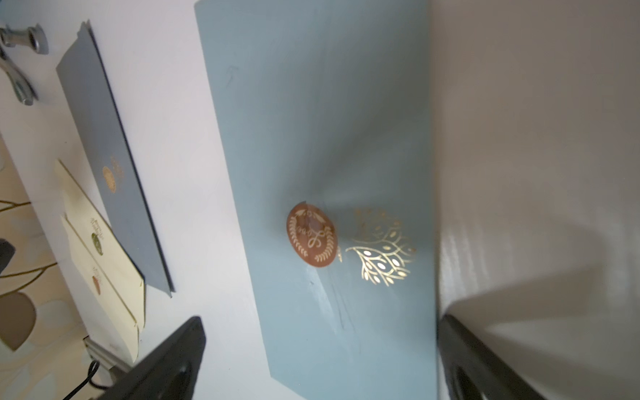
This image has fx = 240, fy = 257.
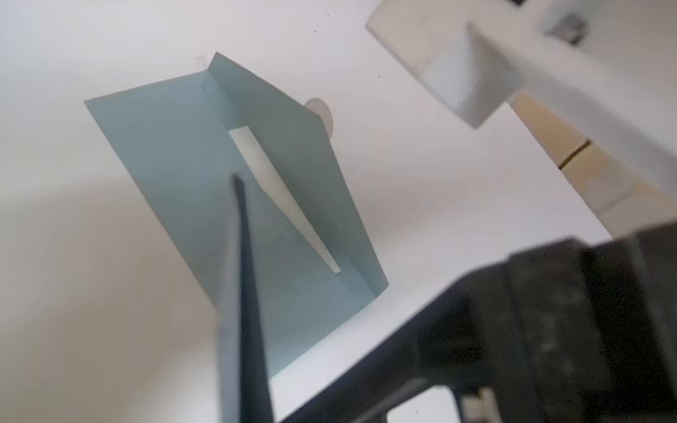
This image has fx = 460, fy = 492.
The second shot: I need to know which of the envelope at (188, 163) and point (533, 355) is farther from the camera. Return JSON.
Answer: {"answer": "envelope at (188, 163)"}
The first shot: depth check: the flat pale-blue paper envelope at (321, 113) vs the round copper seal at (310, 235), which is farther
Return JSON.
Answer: {"answer": "round copper seal"}
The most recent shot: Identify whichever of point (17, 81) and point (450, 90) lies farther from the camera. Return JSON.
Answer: {"answer": "point (17, 81)"}
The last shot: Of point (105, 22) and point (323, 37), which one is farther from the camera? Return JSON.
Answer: {"answer": "point (323, 37)"}
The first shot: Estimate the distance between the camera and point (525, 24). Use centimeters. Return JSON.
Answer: {"answer_cm": 6.4}
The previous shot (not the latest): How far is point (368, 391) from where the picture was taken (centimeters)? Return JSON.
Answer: {"answer_cm": 13.0}
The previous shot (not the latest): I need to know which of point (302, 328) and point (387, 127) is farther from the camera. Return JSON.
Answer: {"answer": "point (302, 328)"}
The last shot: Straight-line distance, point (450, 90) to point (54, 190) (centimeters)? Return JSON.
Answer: {"answer_cm": 22.7}
